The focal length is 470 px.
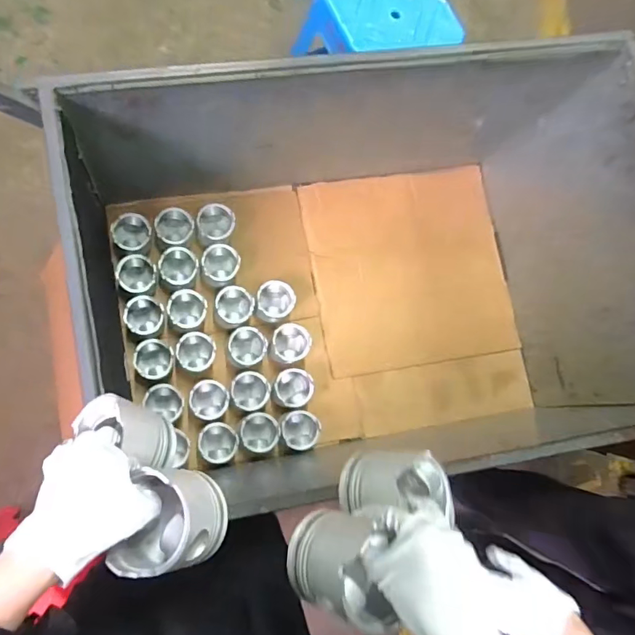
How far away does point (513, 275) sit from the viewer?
1399 mm

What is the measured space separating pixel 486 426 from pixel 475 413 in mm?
53

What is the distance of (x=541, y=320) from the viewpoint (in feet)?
4.34

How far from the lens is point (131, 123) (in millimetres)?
835

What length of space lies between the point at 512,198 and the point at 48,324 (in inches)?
51.92

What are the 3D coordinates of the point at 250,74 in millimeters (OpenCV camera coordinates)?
(-129, -429, 866)

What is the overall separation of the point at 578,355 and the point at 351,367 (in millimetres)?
515

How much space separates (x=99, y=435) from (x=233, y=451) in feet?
2.26

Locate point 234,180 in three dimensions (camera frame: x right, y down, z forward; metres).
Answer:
(-0.210, -0.325, 1.143)

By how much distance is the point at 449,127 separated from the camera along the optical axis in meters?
1.18

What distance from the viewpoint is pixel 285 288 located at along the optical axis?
117.5 cm

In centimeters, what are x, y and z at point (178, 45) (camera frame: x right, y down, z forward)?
(-51.0, -95.7, 168.4)

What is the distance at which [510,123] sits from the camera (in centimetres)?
130.8

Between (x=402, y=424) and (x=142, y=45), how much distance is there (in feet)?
5.11

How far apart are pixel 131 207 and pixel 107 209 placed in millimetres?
66

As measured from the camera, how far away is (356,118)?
110.0 centimetres

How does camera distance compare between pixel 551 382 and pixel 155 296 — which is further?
pixel 551 382

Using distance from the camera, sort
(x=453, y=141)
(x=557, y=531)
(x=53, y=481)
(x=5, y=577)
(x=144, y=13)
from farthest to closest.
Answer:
(x=144, y=13) → (x=453, y=141) → (x=557, y=531) → (x=53, y=481) → (x=5, y=577)

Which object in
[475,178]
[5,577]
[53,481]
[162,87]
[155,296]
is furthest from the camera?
[475,178]

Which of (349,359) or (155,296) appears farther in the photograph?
(349,359)

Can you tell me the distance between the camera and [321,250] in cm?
127.4

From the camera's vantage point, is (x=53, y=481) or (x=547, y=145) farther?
(x=547, y=145)

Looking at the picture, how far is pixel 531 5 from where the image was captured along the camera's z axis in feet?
5.87
